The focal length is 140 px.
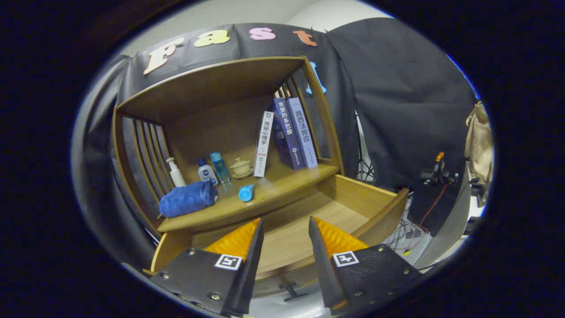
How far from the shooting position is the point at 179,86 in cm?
25.2

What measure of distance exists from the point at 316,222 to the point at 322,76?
1.07m

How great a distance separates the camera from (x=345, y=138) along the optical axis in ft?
3.30

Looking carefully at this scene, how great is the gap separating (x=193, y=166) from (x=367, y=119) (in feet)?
4.17

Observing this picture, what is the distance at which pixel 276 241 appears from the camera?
12.05 inches

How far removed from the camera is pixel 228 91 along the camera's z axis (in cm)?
43.8

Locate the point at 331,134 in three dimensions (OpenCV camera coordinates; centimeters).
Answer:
(12.0, -9.1, 36.3)

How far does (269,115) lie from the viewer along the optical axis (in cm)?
45.5

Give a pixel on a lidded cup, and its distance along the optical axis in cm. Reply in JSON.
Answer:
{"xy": [241, 168], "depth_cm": 50.8}

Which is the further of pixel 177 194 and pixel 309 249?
pixel 177 194

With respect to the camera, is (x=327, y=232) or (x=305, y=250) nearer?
(x=327, y=232)

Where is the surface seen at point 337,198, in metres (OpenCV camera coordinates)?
(0.153, 0.115, 0.403)

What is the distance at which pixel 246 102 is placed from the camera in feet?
1.91

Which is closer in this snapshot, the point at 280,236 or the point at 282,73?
the point at 280,236

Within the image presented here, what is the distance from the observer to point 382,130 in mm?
914

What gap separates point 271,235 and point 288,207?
0.437 ft

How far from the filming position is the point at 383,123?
87.7cm

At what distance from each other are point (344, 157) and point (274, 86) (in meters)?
0.79
